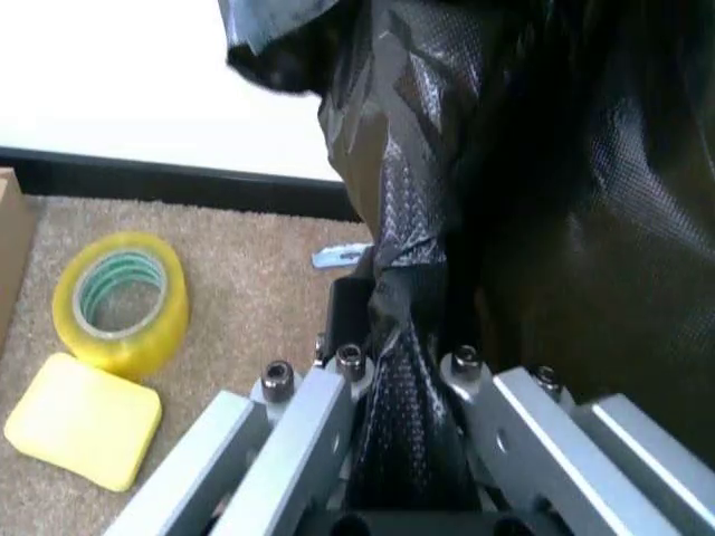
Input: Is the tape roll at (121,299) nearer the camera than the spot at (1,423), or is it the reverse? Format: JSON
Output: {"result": "spot at (1,423)"}
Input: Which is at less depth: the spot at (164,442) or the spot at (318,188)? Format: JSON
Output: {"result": "spot at (164,442)"}
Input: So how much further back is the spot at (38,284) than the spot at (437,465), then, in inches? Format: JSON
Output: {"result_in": 12.4}
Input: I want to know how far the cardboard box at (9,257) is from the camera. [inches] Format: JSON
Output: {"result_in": 15.0}
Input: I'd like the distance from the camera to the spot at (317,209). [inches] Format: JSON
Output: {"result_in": 20.5}
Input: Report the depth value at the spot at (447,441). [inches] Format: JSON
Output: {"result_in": 3.4}
